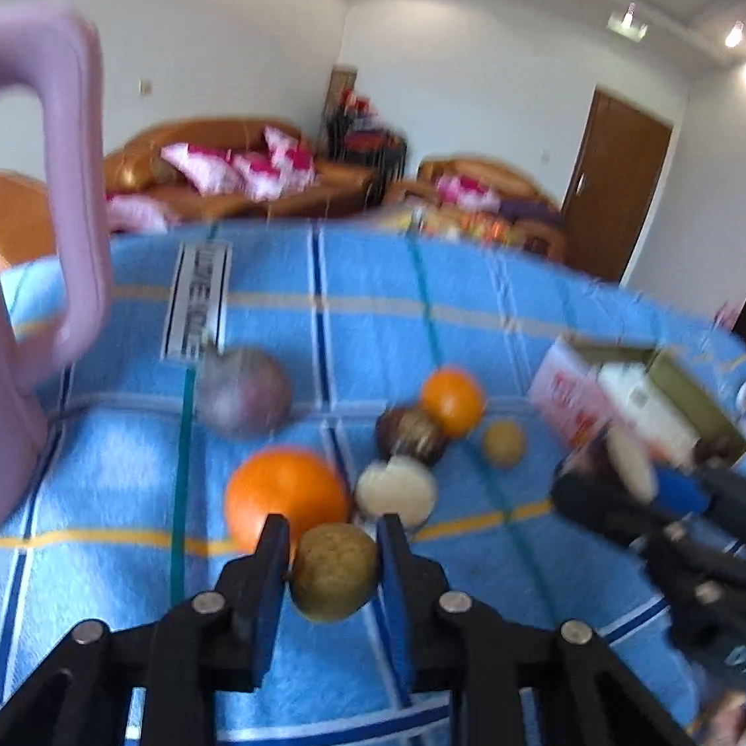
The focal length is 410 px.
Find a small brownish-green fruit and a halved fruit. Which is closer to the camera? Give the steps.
Small brownish-green fruit: at (334, 572), depth ≈ 10.1 cm
Halved fruit: at (397, 491), depth ≈ 15.6 cm
Compare the depths: 10.1 < 15.6
Answer: small brownish-green fruit
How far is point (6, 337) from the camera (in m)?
0.133
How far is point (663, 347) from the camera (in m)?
0.302
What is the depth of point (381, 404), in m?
0.234
